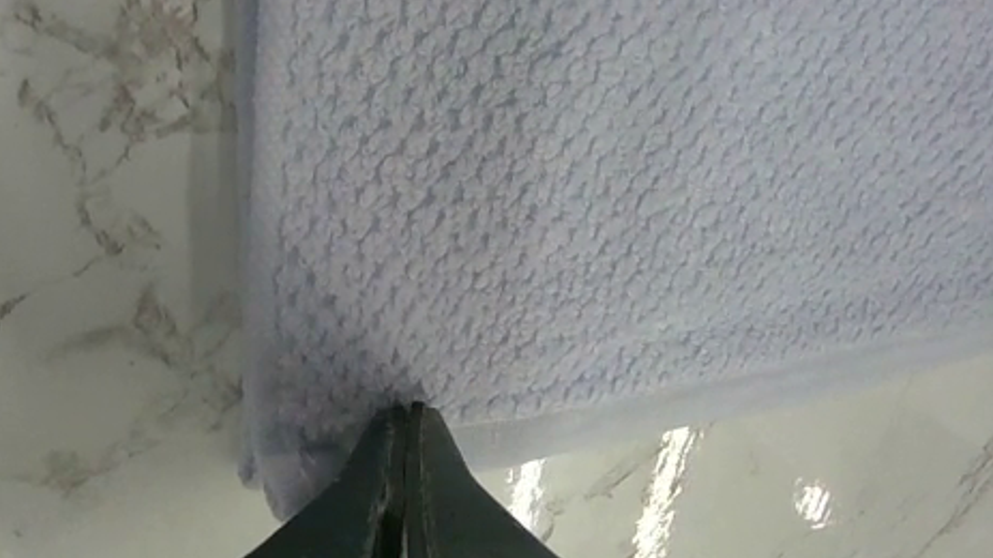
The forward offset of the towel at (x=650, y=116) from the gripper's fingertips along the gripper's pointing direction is 34 millimeters.
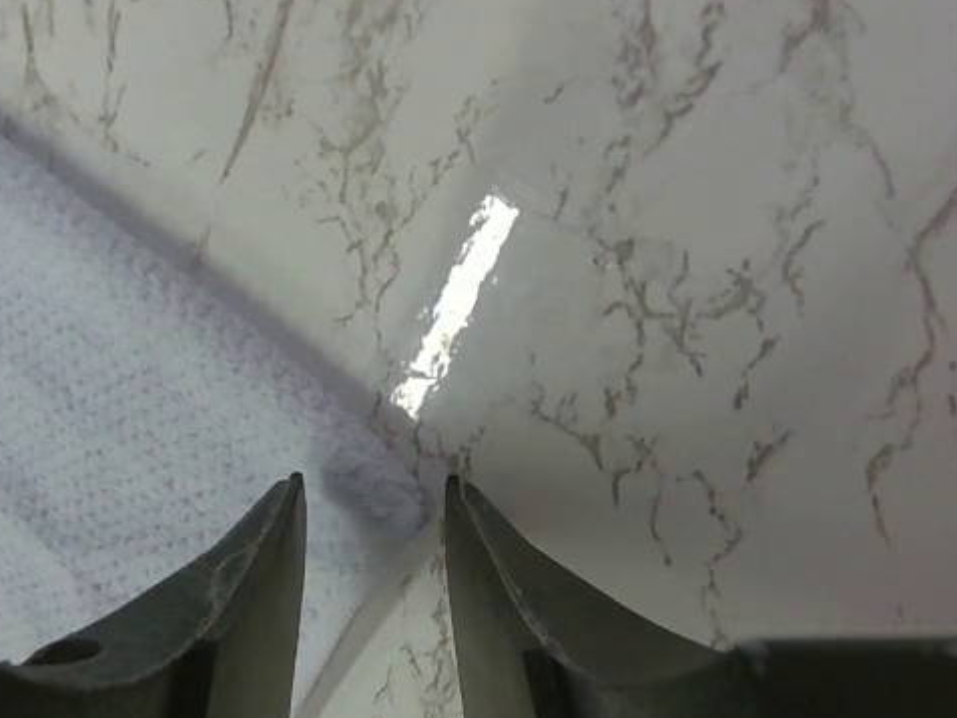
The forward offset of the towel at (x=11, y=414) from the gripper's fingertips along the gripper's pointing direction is 48 millimeters.
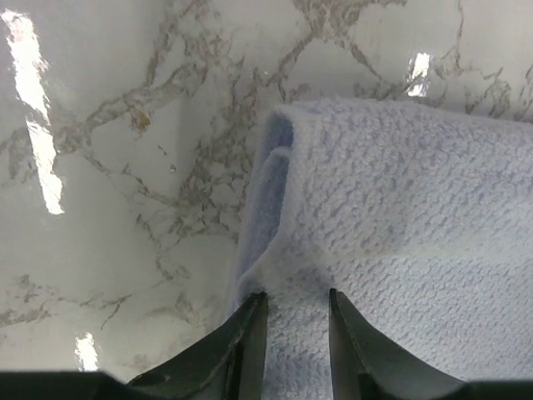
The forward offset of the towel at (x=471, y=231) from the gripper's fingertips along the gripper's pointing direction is 20 millimeters.
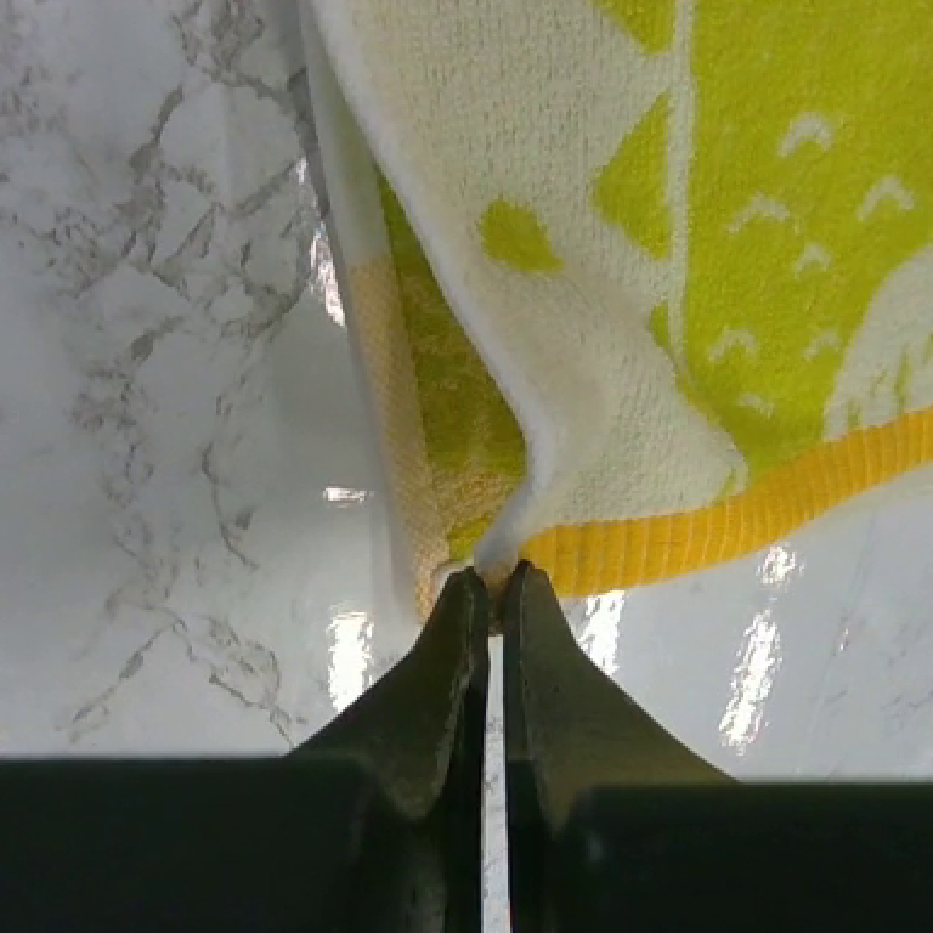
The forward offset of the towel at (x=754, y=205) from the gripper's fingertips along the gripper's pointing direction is 53 millimeters.
